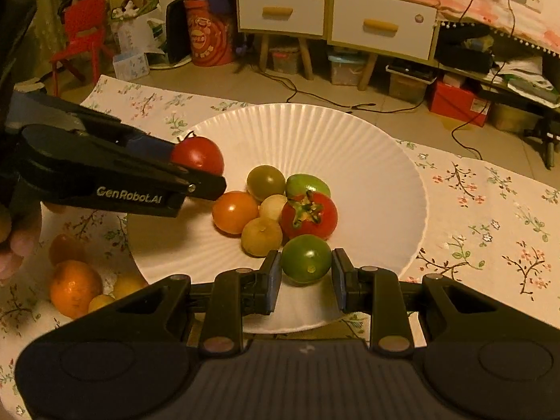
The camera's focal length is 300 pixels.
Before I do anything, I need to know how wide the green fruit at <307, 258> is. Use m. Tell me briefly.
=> Around 0.020 m across.
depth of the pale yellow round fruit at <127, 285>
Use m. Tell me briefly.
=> It's about 0.129 m away.
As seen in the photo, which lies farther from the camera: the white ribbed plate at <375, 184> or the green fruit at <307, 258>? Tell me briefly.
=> The white ribbed plate sits farther back.
